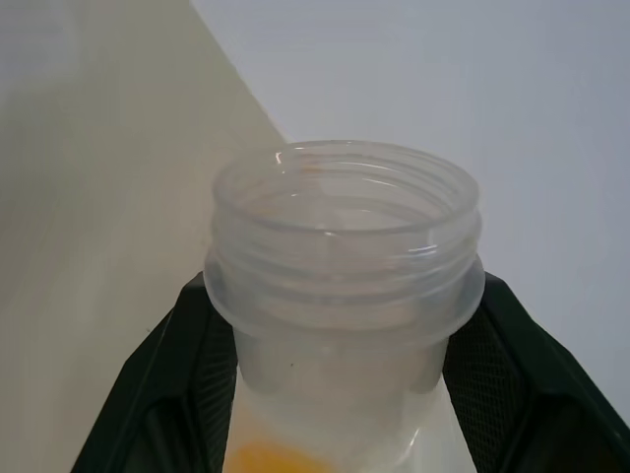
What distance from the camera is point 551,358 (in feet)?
0.20

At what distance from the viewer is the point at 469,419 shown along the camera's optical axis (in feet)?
0.24

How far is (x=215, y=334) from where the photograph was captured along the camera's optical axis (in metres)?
0.07

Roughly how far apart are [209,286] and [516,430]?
0.186ft

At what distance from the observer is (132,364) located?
0.204ft

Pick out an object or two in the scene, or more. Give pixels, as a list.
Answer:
- little orange liquid [261, 457]

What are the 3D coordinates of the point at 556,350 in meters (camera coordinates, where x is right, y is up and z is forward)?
(0.040, -0.019, 0.063)

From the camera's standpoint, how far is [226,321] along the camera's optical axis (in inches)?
2.75

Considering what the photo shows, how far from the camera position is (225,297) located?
71mm

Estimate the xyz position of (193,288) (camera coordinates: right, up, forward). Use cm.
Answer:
(-2.2, -1.0, 7.2)

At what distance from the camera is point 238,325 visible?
6.9 centimetres

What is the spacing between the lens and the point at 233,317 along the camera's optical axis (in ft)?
0.23

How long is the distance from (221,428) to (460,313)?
4.8 cm
